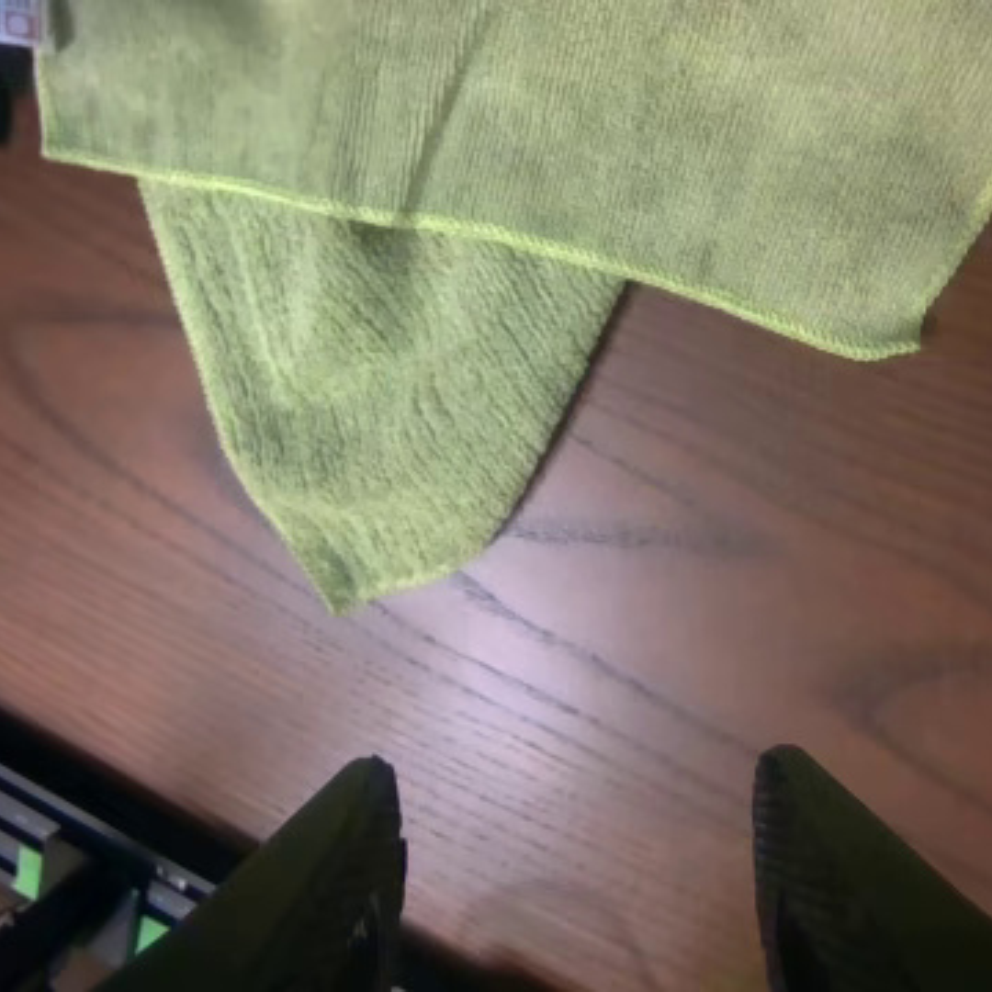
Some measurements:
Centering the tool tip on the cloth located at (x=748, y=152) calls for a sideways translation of 4.8 cm to the right.
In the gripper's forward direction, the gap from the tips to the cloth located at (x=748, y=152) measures 17.8 cm.
